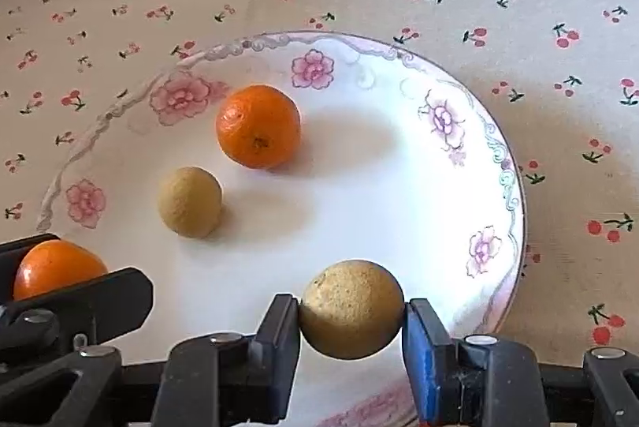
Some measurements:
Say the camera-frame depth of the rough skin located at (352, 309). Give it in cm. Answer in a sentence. The camera sees the rough skin located at (352, 309) at a depth of 13.4 cm.
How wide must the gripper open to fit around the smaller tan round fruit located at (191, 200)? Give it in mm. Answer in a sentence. The physical width of the smaller tan round fruit located at (191, 200) comes out to 26 mm.
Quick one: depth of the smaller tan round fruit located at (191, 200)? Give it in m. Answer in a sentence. From the viewpoint of this photo, the smaller tan round fruit located at (191, 200) is 0.222 m away.
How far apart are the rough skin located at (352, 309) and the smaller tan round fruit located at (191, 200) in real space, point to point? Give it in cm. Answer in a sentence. The smaller tan round fruit located at (191, 200) lies at a distance from the rough skin located at (352, 309) of about 10.9 cm.
